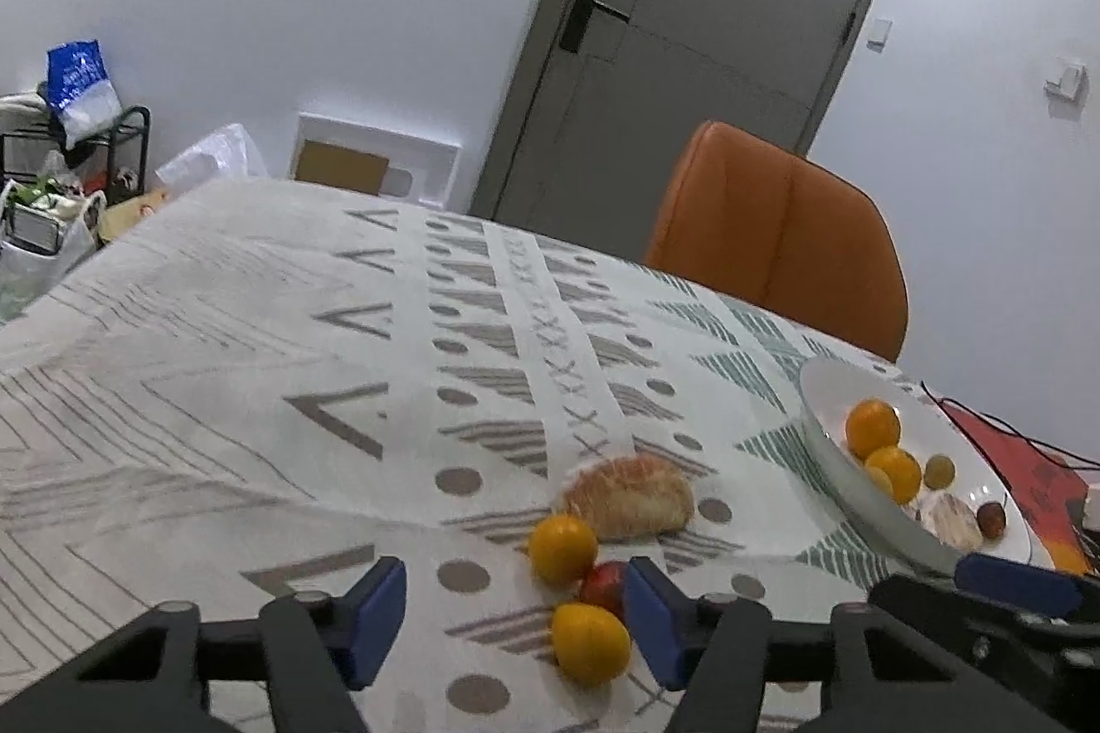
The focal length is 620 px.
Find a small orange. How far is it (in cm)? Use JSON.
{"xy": [563, 545], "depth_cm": 21.0}
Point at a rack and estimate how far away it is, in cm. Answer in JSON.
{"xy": [130, 126], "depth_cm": 134.1}
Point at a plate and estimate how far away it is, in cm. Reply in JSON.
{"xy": [830, 384], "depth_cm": 38.9}
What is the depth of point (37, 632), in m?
0.128
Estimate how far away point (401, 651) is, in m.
0.174
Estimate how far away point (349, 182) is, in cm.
153.4
